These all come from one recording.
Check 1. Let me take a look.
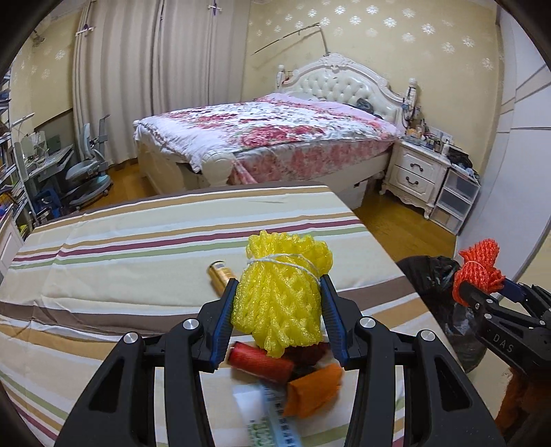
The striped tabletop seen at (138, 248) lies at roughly 26 centimetres from the camera.
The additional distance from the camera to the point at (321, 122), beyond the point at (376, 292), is 89 centimetres.
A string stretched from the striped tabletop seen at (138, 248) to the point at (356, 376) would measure 31 centimetres.
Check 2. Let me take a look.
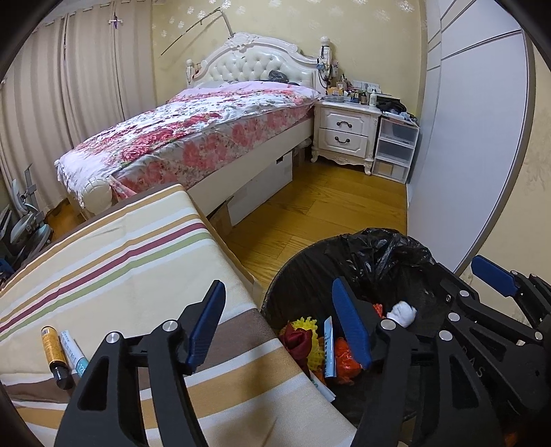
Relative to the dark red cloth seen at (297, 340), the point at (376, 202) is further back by 113 centimetres.
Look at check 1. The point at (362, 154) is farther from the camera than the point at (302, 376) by 107 centimetres.
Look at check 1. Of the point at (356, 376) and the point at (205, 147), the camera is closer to the point at (356, 376).
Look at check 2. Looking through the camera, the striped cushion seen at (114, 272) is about 18 centimetres away.
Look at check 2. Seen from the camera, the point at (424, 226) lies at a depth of 78 centimetres.
